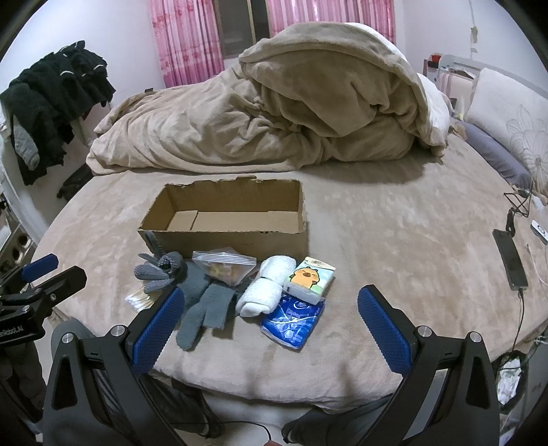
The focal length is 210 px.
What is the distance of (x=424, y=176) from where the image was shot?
45.0 centimetres

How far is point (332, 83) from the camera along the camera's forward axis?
0.30 meters

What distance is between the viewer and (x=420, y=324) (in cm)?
20.8

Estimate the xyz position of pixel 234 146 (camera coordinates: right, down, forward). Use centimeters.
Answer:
(-8.6, -18.5, 47.2)

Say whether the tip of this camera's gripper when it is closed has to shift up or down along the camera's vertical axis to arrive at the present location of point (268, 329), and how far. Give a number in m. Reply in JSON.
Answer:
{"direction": "down", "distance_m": 0.087}

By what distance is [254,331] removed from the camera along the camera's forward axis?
0.25 meters

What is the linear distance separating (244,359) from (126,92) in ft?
9.29

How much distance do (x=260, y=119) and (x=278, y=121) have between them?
0.162 ft

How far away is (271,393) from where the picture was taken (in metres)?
0.20

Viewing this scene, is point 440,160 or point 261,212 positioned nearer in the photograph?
point 261,212

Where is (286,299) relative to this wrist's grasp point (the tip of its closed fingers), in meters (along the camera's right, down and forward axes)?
(0.019, 0.055, 0.120)

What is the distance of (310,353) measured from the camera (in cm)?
21.7

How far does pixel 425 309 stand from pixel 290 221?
266 mm

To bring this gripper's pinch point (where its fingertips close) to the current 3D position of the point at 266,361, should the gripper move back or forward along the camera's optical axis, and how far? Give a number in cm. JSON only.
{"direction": "forward", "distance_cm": 8.9}

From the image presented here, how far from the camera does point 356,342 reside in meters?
0.21

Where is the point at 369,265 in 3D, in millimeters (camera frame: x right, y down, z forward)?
(147, 60, 289)

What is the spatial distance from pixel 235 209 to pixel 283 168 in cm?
17.7

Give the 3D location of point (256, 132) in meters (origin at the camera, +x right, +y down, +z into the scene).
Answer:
(-0.033, -0.213, 0.457)

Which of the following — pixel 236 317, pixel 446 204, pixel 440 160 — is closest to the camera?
pixel 236 317

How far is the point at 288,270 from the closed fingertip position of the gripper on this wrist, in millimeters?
137

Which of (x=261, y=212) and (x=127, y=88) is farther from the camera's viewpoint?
(x=127, y=88)

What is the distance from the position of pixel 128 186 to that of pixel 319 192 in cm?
55.5

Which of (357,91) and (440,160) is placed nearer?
(357,91)

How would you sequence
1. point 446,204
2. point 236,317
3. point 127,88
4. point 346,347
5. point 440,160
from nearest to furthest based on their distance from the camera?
point 346,347
point 236,317
point 446,204
point 440,160
point 127,88

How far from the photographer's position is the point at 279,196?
14.42 inches

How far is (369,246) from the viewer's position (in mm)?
312

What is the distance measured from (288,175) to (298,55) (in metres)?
0.27
